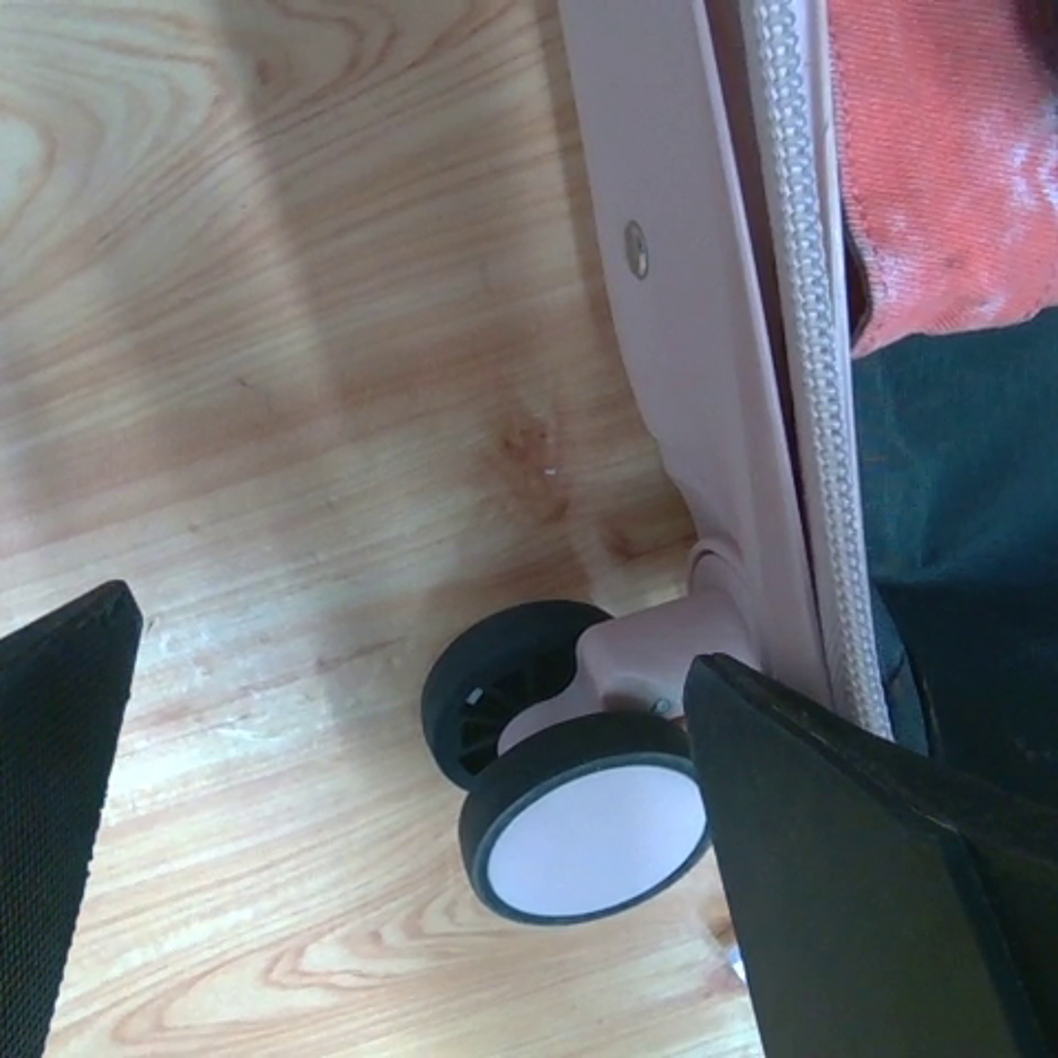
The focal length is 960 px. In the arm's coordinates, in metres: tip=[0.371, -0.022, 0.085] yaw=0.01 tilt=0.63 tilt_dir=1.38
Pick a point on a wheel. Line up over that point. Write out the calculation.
Wheel: at (576, 821)
Going straight down, the gripper lands at: (369, 539)
Gap right in the image ≈ 0.036 m
Gap up in the image ≈ -0.043 m
Image right, in the arm's axes = (cos(yaw), sin(yaw)) = (cos(0.01), sin(0.01)) = (1.000, 0.010)
Image up, in the arm's axes = (-sin(yaw), cos(yaw)) = (-0.010, 1.000)
Move = gap right × image right + gap up × image up = 0.036 × (1.000, 0.010) + (-0.043) × (-0.010, 1.000) = (0.036, -0.043) m
New position = tip + move = (0.371, -0.022) + (0.036, -0.043) = (0.407, -0.065) m
Distance to move = √(0.036² + (-0.043)²) = 0.056 m
Already lined up (within 0.02 m)? 0.056 ≥ 0.02, so no
